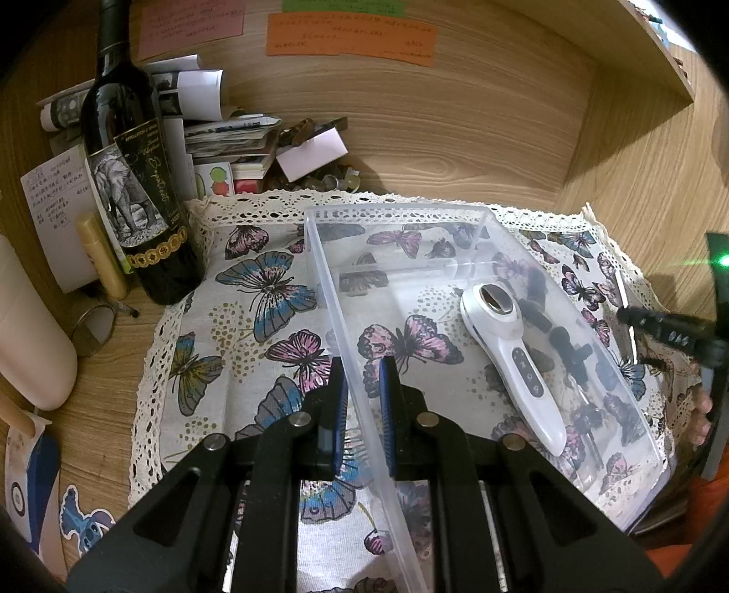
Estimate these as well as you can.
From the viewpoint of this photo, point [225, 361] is eighteen centimetres away.
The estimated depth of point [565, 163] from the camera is thirty-eight centimetres.
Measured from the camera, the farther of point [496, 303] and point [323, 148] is point [323, 148].
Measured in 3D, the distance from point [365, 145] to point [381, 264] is twenty centimetres.
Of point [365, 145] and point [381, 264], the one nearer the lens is point [381, 264].
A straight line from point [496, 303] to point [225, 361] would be twenty centimetres long.
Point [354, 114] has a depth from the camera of thirty centimetres.
